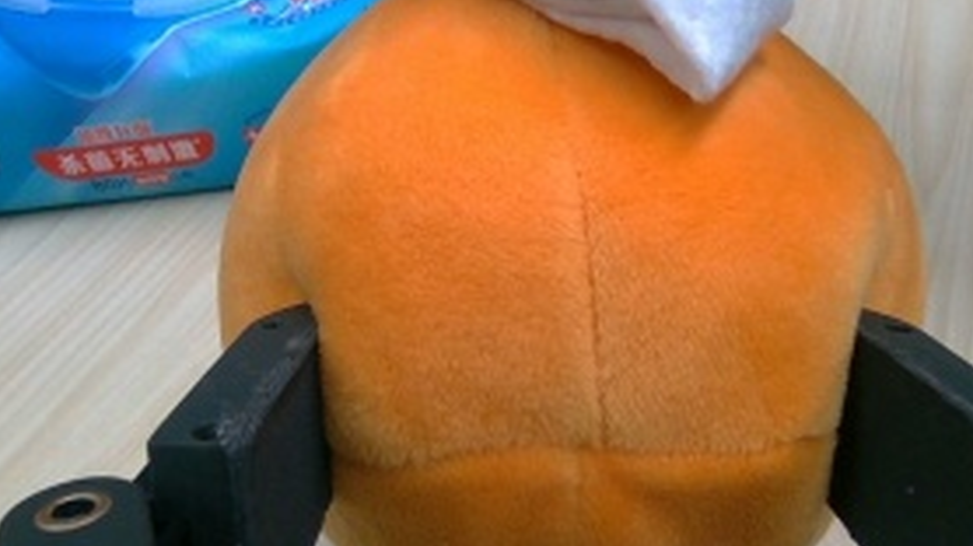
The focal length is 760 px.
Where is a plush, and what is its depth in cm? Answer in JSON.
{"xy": [586, 253], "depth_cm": 7.5}
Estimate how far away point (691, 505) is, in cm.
8.0
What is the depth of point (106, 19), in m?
0.244
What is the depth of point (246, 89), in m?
0.245
